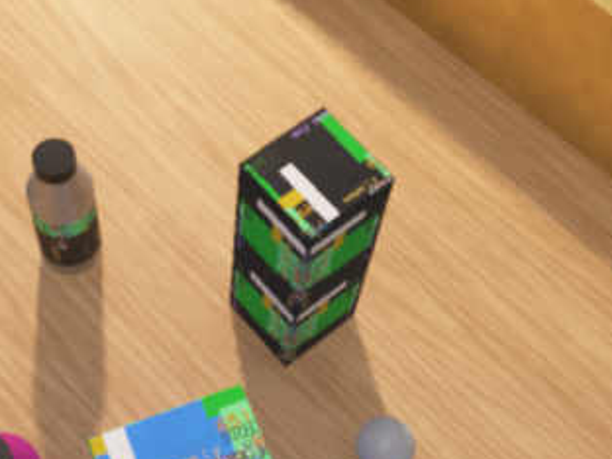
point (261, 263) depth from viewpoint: 762 mm
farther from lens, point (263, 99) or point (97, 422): point (263, 99)
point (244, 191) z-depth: 712 mm
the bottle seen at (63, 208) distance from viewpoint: 787 mm
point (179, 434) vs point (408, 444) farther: point (408, 444)
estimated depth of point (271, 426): 827 mm
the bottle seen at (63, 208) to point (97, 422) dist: 158 mm
